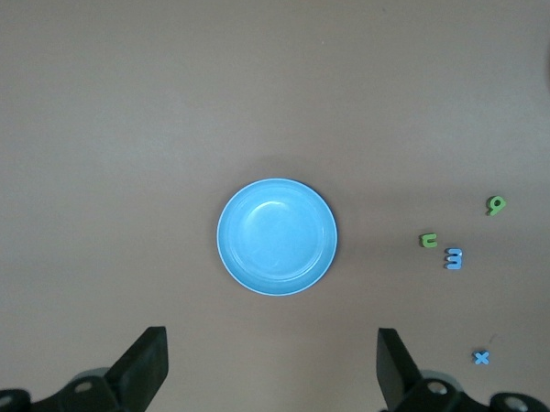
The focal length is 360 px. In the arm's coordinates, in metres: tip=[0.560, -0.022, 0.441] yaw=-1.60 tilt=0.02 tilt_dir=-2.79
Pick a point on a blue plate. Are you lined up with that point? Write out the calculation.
Blue plate: at (276, 235)
Spot straight below the gripper: (286, 223)
Error right in the image ≈ -0.018 m
Error up in the image ≈ -0.021 m
Image right, in the arm's axes = (cos(yaw), sin(yaw)) = (cos(-1.60), sin(-1.60)) = (-0.029, -1.000)
Image up, in the arm's axes = (-sin(yaw), cos(yaw)) = (1.000, -0.029)
Move = error right * image right + error up * image up = -0.018 * (-0.029, -1.000) + (-0.021) * (1.000, -0.029) = (-0.020, 0.019) m
Goal = tip + move = (0.560, -0.022) + (-0.020, 0.019) = (0.540, -0.003) m
Distance to move = sqrt((-0.020)^2 + 0.019^2) = 0.028 m
Lined up (within 0.02 m)? 0.028 >= 0.02, so no
